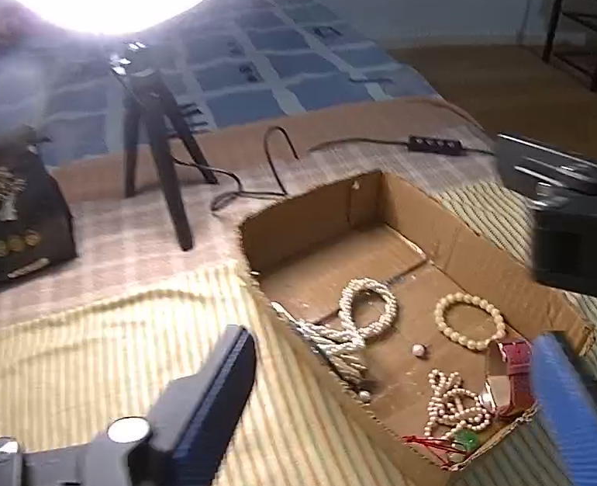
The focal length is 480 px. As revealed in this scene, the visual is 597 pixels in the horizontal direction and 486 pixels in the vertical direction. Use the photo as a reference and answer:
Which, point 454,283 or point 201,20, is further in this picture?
point 201,20

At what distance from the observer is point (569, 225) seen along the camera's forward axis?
8.8cm

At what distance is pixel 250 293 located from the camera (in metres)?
0.414

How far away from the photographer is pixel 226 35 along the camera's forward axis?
3.431 feet

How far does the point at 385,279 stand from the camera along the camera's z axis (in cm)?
42.4

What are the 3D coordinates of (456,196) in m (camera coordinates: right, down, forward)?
(0.176, -0.052, 0.515)

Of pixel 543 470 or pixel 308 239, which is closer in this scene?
pixel 543 470

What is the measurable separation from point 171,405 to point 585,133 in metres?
1.616

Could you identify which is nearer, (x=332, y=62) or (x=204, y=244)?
(x=204, y=244)

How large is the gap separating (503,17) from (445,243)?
196.8 cm

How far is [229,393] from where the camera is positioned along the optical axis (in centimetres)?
10.7

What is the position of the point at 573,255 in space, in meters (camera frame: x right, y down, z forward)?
(0.058, 0.003, 0.089)

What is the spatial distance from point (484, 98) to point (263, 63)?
0.962 metres

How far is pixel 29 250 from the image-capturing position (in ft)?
1.427

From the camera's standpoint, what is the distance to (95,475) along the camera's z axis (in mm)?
75

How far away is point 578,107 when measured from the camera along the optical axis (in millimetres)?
1479

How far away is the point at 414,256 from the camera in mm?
445

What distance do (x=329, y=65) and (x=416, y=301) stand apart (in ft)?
2.036

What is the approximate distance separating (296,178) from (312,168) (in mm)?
28

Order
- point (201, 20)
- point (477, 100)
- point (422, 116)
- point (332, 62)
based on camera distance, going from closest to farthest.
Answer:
point (422, 116), point (332, 62), point (201, 20), point (477, 100)

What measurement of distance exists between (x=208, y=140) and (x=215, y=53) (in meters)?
0.414

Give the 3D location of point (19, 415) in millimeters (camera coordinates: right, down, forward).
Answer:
(-238, 143, 331)

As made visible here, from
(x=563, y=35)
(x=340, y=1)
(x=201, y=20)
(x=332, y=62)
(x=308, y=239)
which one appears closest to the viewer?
(x=308, y=239)
